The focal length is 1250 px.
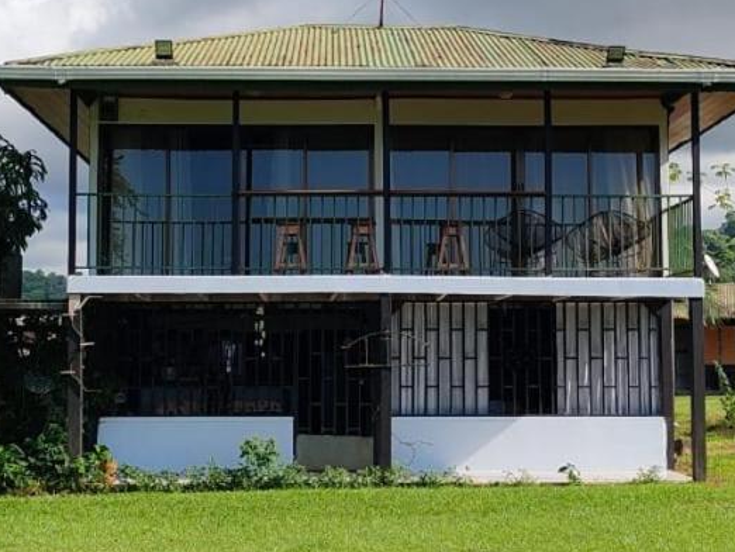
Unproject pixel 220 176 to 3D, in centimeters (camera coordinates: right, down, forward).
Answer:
(-205, -139, 1736)

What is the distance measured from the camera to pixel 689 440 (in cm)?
1801

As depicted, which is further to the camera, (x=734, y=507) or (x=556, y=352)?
(x=556, y=352)

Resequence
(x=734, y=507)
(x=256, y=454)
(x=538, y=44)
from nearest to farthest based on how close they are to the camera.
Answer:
(x=734, y=507) → (x=256, y=454) → (x=538, y=44)

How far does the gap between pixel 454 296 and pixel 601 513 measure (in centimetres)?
388

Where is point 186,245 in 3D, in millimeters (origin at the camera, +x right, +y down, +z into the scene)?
(-2401, -410, 16559)

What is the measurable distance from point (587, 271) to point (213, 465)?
17.7ft

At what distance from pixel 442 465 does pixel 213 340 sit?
3.60 metres

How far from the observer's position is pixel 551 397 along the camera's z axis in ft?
56.2

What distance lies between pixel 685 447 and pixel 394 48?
22.3ft

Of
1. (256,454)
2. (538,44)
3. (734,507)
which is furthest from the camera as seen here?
(538,44)

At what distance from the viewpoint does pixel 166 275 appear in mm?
15350

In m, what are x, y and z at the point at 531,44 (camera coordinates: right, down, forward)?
(2.35, -3.33, 17.75)

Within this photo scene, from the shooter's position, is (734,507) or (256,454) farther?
(256,454)

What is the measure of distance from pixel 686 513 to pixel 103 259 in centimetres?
831

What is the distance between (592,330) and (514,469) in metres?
2.57

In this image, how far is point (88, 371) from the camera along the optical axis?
53.9ft

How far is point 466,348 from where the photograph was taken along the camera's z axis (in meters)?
17.1

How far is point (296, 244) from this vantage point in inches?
642

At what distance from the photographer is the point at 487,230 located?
17085 mm

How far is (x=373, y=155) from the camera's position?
17205 millimetres

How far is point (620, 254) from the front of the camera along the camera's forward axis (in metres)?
17.0
